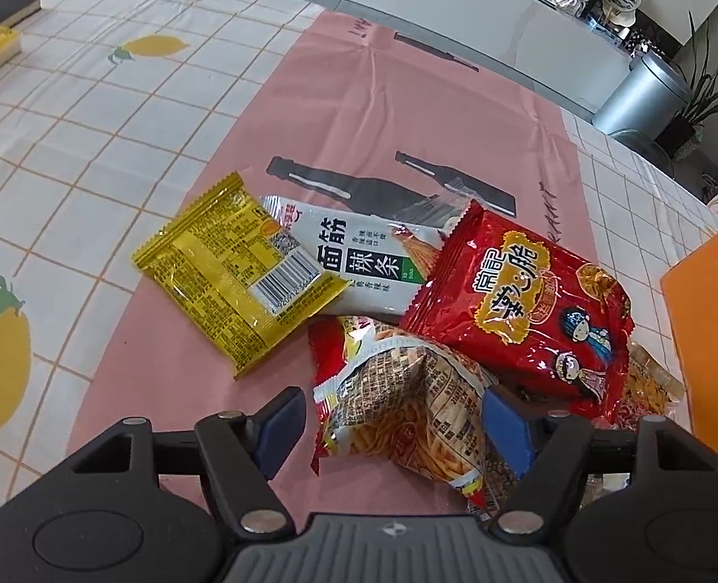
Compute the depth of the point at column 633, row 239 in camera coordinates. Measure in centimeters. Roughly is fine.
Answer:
35
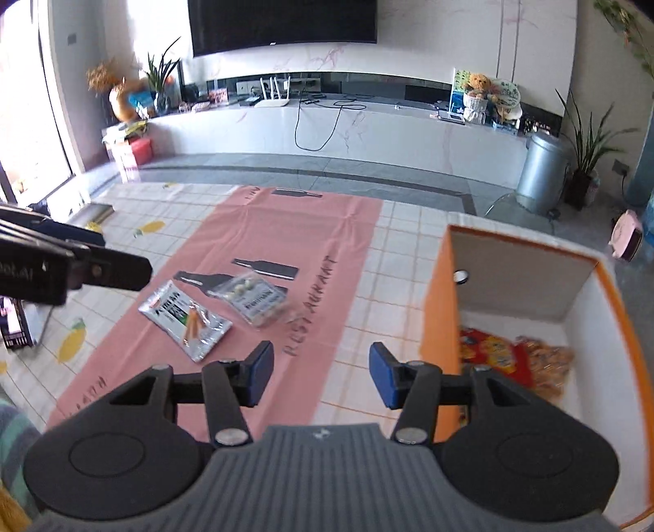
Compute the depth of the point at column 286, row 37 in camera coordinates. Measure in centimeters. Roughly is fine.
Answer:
135
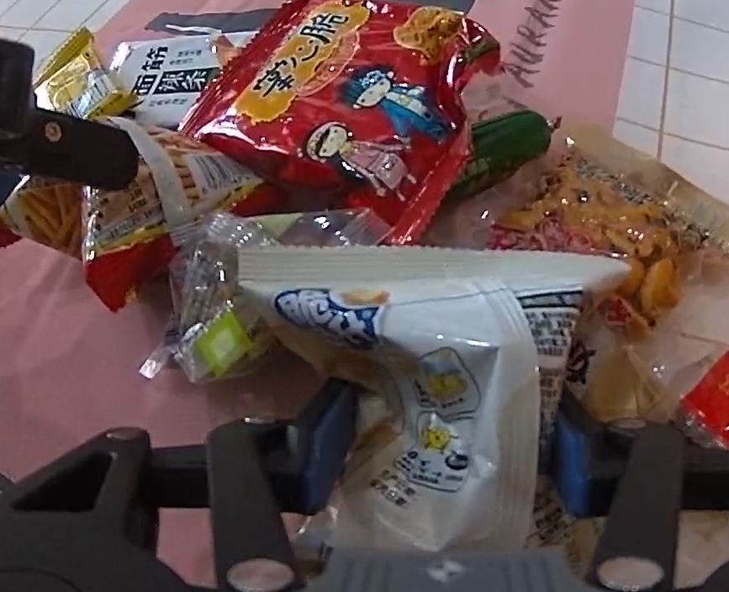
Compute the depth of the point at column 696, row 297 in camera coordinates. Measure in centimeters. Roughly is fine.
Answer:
20
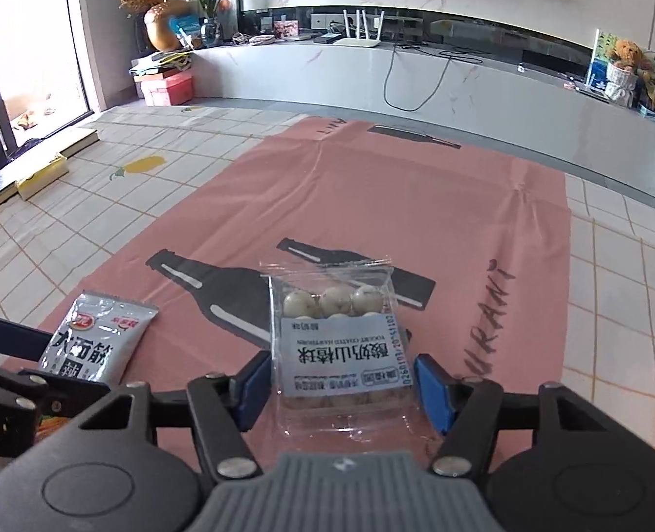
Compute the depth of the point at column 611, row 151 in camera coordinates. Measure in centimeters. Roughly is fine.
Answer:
108
